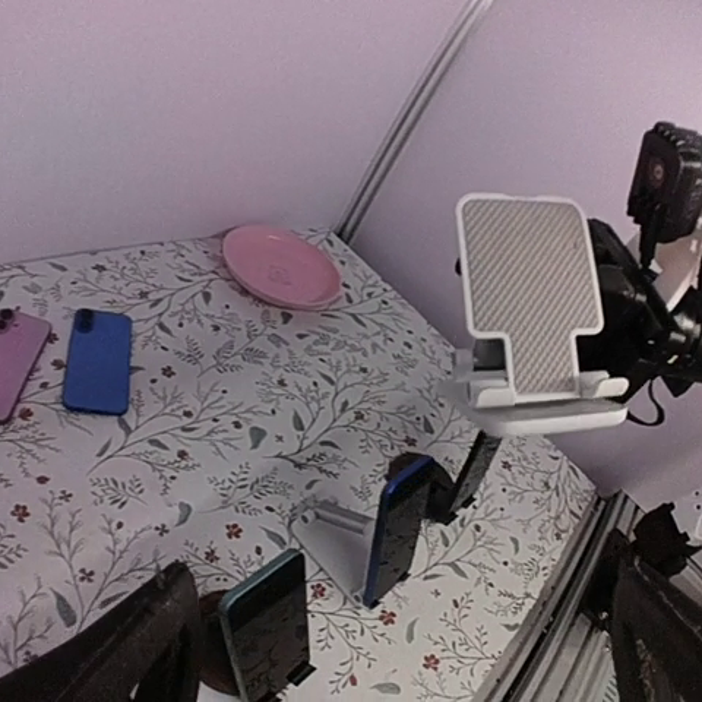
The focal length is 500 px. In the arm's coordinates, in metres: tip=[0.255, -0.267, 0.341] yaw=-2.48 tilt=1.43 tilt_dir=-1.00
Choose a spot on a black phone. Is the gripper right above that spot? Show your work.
Black phone: at (265, 613)
Going straight down, the gripper lands: below the image
Error right in the image ≈ 0.025 m
Error up in the image ≈ 0.082 m
Image right, in the arm's axes = (cos(yaw), sin(yaw)) = (cos(-2.48), sin(-2.48)) = (-0.789, -0.614)
Image up, in the arm's axes = (-sin(yaw), cos(yaw)) = (0.614, -0.789)
Move = error right × image right + error up × image up = 0.025 × (-0.789, -0.614) + 0.082 × (0.614, -0.789) = (0.031, -0.080) m
Goal = tip + move = (0.255, -0.267) + (0.031, -0.080) = (0.286, -0.347) m
Length of the move = √(0.031² + (-0.080)²) = 0.086 m
Lined up (within 0.02 m)? 0.086 ≥ 0.02, so no
